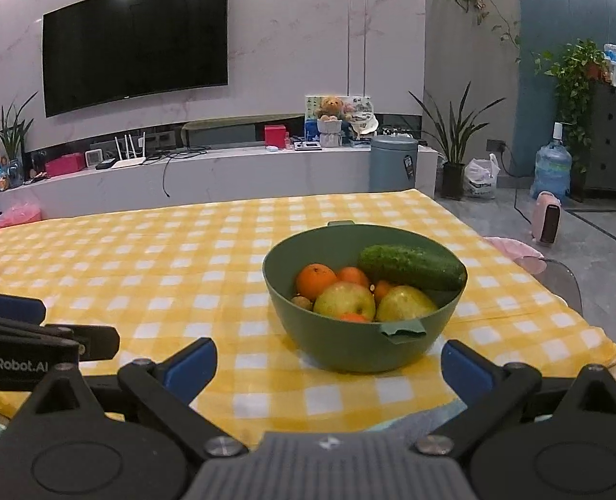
Query: Is the grey bin at pixel x=393, y=164 less than 0.7 m away from where the picture was taken?
Result: No.
Query: What's the depth of the pink heater at pixel x=547, y=217 in this frame?
Result: 1.41 m.
Query: Figure out the depth difference between the yellow checked tablecloth at pixel x=167, y=279 and the closer green bowl at pixel x=350, y=347
Result: 0.21 m.
